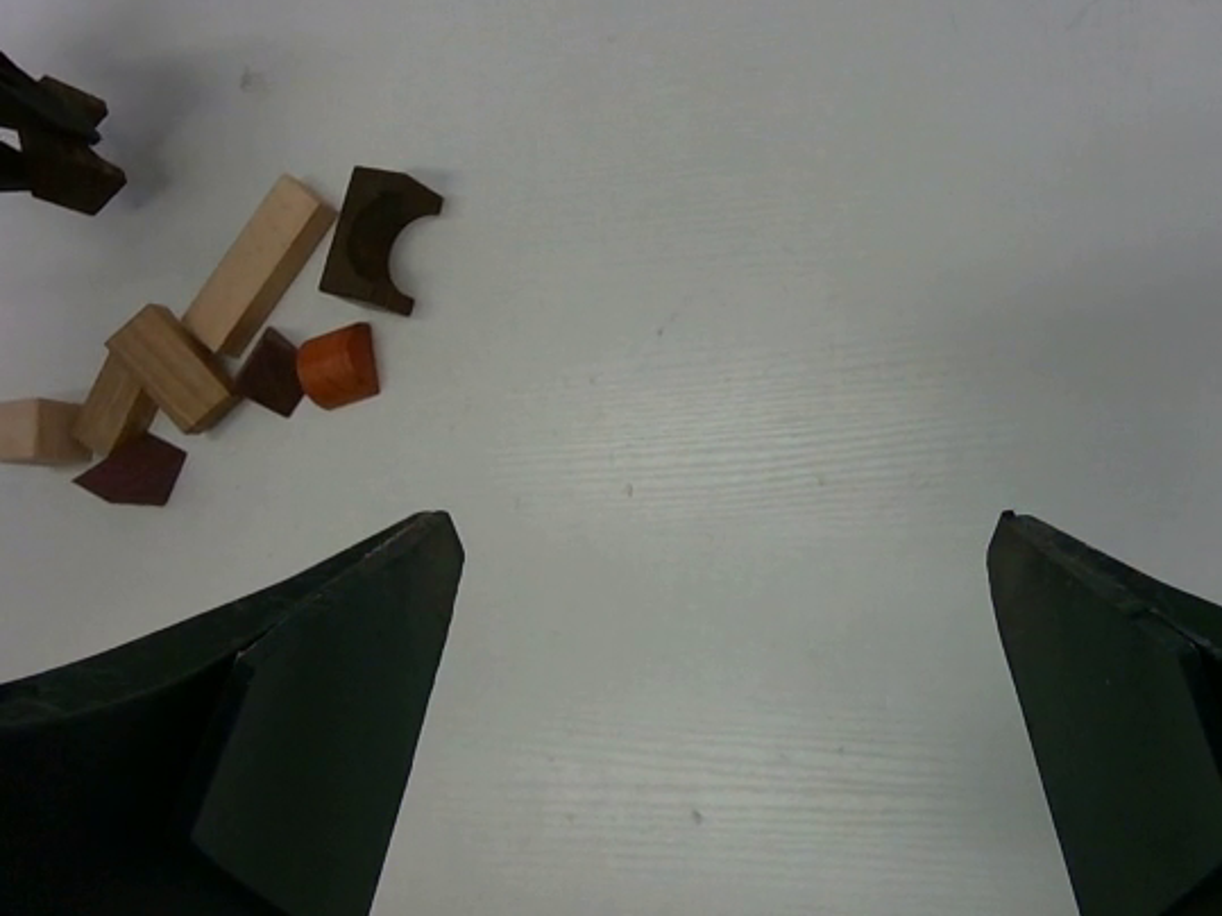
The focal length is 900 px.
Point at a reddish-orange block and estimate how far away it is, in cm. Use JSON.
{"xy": [334, 361], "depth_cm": 40.2}
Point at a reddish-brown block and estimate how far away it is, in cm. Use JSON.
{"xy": [143, 468], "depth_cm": 43.0}
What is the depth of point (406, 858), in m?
0.38
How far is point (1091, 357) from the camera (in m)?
0.33
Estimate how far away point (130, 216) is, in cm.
47.1
